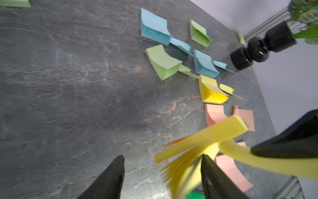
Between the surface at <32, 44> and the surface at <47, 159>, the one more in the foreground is the surface at <47, 159>.
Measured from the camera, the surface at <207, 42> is 0.40 m away.
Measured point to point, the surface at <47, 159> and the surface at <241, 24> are 0.89 m apart.
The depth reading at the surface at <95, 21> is 0.22 m.
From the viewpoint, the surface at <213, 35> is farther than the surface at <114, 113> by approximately 0.30 m.
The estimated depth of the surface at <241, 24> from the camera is 0.62 m.
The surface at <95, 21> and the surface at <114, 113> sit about 0.18 m from each other.
